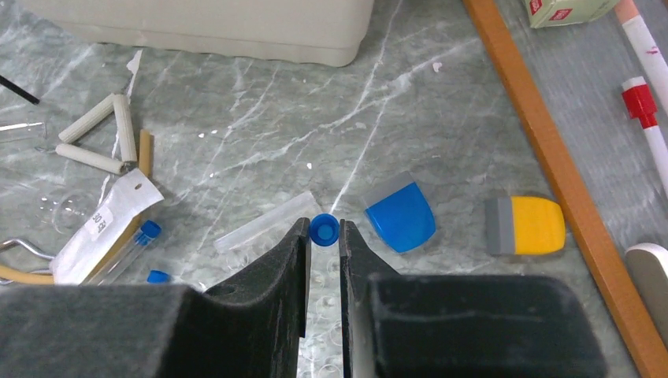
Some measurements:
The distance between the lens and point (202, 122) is 11 inches.
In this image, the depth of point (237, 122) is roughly 11 inches.
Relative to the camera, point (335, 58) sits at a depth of 11 inches.
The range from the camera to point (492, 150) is 11 inches.
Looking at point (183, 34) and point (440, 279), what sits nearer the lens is point (440, 279).
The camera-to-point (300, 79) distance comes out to 12 inches.
